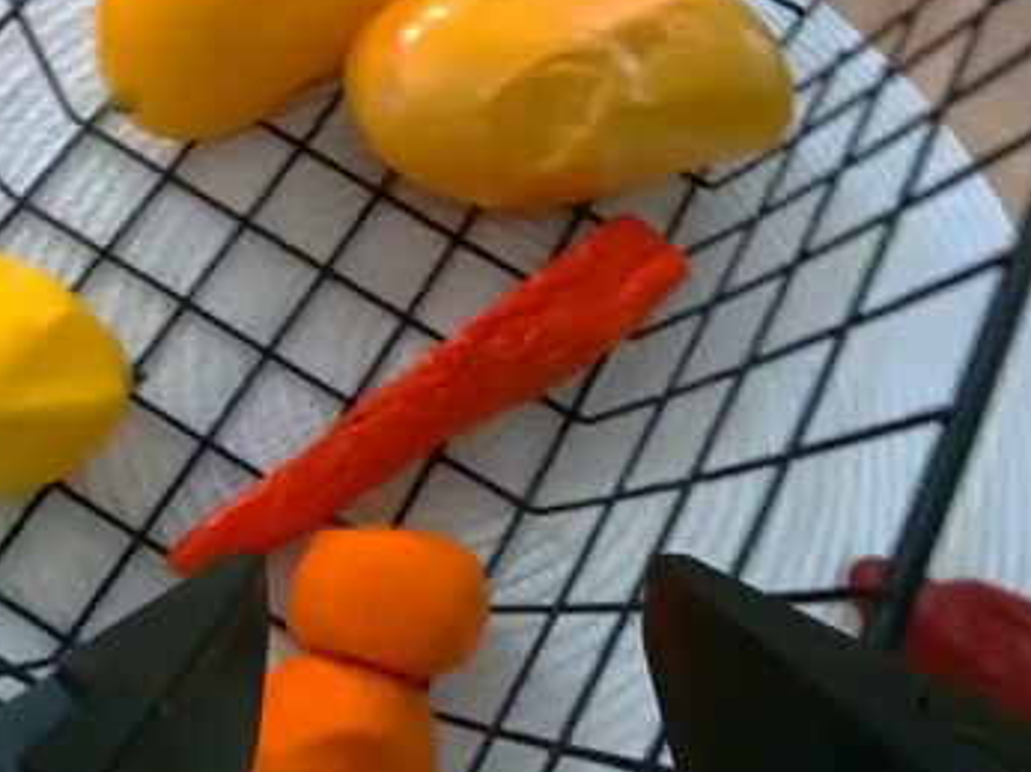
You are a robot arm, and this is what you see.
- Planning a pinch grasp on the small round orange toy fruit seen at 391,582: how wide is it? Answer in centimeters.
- Around 2.8 cm across.
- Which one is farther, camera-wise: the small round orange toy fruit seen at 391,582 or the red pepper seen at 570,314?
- The red pepper, by depth.
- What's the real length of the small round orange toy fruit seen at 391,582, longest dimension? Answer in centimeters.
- My estimate is 4.0 cm.
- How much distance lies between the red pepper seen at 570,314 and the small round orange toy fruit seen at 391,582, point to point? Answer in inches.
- Straight line: 3.1 in.
